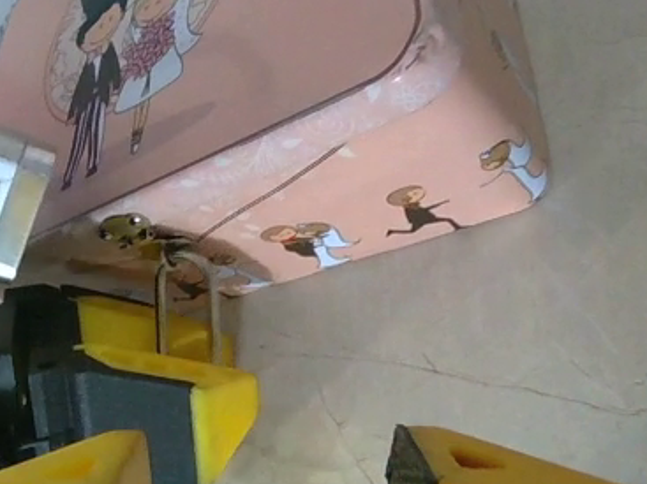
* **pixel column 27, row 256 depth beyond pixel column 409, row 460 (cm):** 17
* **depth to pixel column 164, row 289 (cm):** 25
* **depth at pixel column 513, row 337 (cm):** 22
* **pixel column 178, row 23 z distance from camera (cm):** 24
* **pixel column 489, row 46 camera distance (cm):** 21
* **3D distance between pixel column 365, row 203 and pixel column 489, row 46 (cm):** 6
